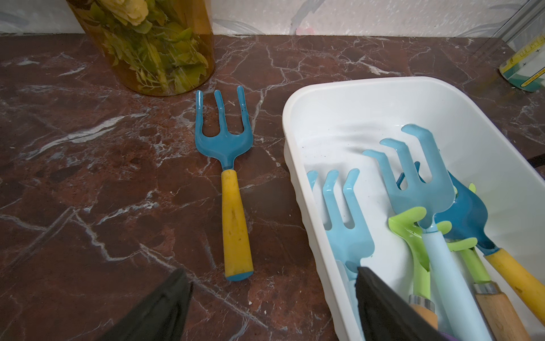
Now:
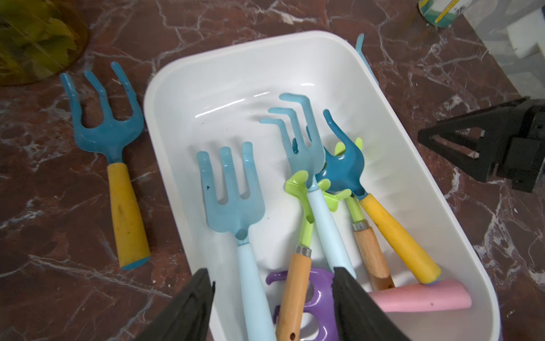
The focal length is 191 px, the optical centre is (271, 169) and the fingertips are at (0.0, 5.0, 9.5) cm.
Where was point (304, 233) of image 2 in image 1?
[421, 281]
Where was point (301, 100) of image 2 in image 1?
[420, 134]
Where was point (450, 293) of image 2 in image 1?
out of view
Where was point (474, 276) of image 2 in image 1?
out of view
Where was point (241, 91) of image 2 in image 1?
[343, 124]
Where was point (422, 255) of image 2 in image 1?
out of view
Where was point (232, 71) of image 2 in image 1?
[345, 102]
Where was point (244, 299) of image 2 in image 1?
out of view
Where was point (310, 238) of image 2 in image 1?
[430, 290]
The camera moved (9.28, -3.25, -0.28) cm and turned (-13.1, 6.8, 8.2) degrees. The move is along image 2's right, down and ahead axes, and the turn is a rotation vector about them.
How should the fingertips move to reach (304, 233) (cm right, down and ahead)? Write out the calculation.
Match in image 1: (421, 281)
Lens distortion: small
With the camera's turn undone = (421, 281) rotated by (13.1, -6.8, -8.2) degrees = (386, 206)
Shift in x = 386 - 304 = 82 px
Pixels from centre = 386 - 271 = 115 px
Depth = (focal length · move right - pixels from centre · move ahead) / shift = (191 · 9.28 - 115 · (-0.28)) / 82 = (1772.48 - (-32.2)) / 82 = 1804.68 / 82 = 22.0 cm
Right of the camera ≈ 3.7 cm
Down from the camera ≈ 6.9 cm
Offset = (right, down, depth) - fingertips = (3.7, 6.9, 22.0) - (0.0, 5.0, 9.5) = (3.7, 1.9, 12.5) cm
Is that point where the fingertips would close? no
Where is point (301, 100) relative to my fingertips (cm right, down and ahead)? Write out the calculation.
Match in image 1: (420, 134)
Lens distortion: small
With the camera's turn undone = (420, 134) rotated by (13.1, -6.8, -8.2) degrees = (387, 71)
Shift in x = 387 - 301 = 86 px
Pixels from centre = 387 - 271 = 116 px
Depth = (focal length · move right - pixels from centre · move ahead) / shift = (191 · 9.28 - 116 · (-0.28)) / 86 = (1772.48 - (-32.48)) / 86 = 1804.96 / 86 = 21.0 cm
Right of the camera ≈ 3.3 cm
Down from the camera ≈ -7.0 cm
Offset = (right, down, depth) - fingertips = (3.3, -7.0, 21.0) - (0.0, 5.0, 9.5) = (3.3, -12.0, 11.5) cm
Is that point where the fingertips would close? no
